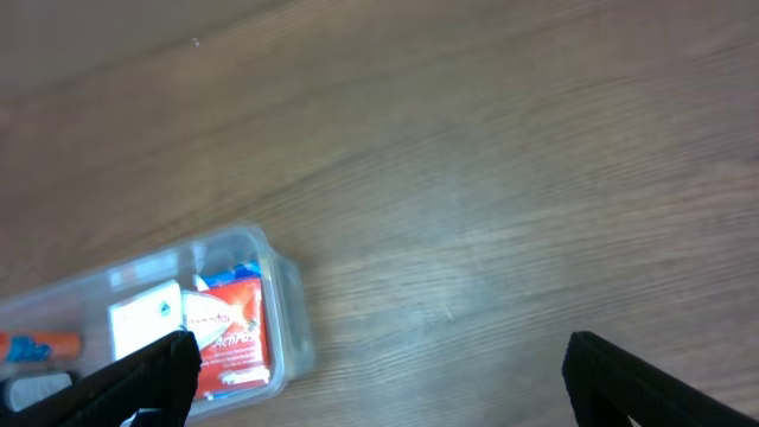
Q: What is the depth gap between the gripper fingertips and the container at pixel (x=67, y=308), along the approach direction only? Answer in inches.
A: 9.0 inches
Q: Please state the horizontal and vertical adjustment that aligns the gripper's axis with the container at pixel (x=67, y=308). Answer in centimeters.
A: Left by 30.7 centimeters, down by 17.2 centimeters
